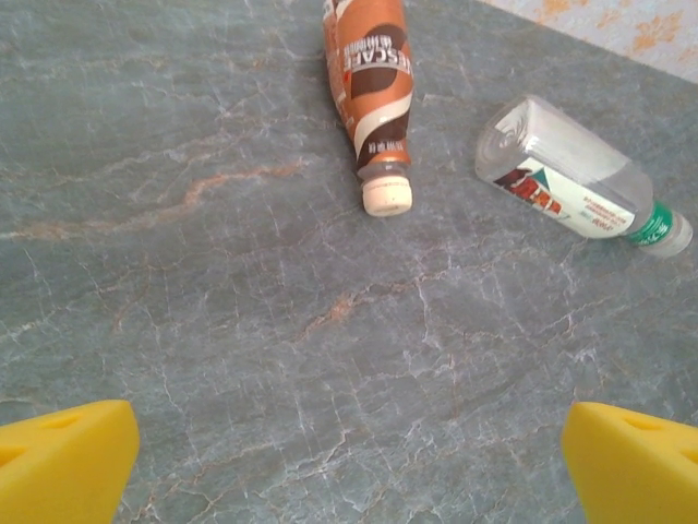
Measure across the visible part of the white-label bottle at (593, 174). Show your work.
Physical span ≈ 6.7 cm
Endpoints: (565, 224), (609, 146)
Span in the image = √((609 - 565)² + (224 - 146)²) = 90 px
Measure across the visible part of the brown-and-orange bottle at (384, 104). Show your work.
Physical span ≈ 5.0 cm
Endpoints: (338, 110), (410, 101)
Span in the image = √((410 - 338)² + (110 - 101)²) = 73 px
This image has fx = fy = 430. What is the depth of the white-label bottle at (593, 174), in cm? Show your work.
Depth = focal length · physical span / span in the image = 430 · 6.7 / 90 = 32.0 cm
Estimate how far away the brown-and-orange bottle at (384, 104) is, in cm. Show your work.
Depth = focal length · physical span / span in the image = 430 · 5.0 / 73 = 29.5 cm
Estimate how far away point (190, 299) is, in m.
0.236
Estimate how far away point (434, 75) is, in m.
0.379
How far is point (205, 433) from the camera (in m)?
0.217
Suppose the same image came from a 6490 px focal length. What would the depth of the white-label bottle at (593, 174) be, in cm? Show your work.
Depth = focal length · physical span / span in the image = 6490 · 6.7 / 90 = 483.1 cm
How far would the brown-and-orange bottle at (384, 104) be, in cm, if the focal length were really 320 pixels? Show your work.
Depth = focal length · physical span / span in the image = 320 · 5.0 / 73 = 21.9 cm
